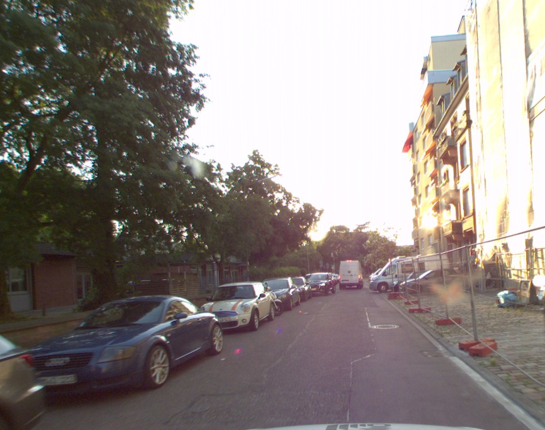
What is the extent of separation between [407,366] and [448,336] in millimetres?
2817

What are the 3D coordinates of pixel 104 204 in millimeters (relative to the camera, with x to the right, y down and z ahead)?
(-5357, -236, 14749)

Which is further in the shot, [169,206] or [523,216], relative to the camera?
[523,216]

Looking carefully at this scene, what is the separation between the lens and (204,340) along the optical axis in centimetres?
769

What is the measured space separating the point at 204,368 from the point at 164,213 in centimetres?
680

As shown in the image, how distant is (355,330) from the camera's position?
10.3m

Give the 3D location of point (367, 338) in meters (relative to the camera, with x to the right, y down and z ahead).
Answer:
(2.22, 2.85, 8.89)

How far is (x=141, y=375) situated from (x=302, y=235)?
1252 inches

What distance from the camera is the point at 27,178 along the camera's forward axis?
16.4 m

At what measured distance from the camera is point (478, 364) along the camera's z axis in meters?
5.59

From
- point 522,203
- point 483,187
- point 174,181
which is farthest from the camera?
point 483,187

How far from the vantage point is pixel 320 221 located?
129ft

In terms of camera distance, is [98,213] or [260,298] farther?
[98,213]

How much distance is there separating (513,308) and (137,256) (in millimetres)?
13268

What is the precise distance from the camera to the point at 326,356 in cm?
709

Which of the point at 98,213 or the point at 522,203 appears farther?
the point at 522,203

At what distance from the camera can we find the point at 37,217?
12.7 m

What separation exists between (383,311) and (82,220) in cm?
1045

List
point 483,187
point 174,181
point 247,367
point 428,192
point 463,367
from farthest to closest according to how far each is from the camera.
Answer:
point 428,192 → point 483,187 → point 174,181 → point 247,367 → point 463,367

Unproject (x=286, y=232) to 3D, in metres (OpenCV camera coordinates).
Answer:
(1.40, 1.59, 35.89)

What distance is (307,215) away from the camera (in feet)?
123

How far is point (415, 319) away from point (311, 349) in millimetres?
5351

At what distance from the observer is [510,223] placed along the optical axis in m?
16.5
